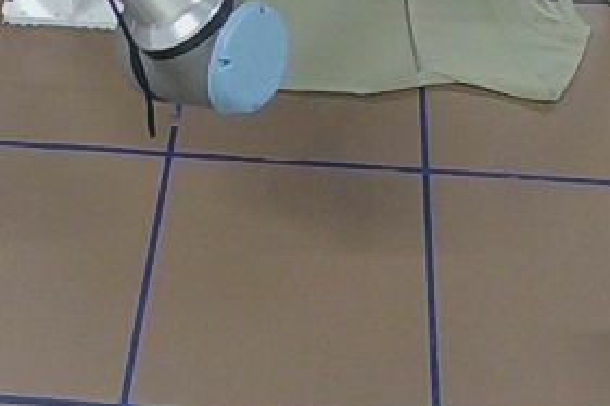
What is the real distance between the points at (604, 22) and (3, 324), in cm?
111.6
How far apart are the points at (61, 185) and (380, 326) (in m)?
0.522
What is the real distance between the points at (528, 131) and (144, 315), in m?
0.669
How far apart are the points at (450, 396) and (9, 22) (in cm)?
96.5
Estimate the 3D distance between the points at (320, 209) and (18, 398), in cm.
49.0
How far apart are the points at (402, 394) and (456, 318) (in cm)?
13.5
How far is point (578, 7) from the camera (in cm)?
144.5
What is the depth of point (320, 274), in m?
1.132
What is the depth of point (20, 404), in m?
1.023
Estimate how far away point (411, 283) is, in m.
1.125
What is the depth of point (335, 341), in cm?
107.3
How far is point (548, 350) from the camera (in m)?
1.068
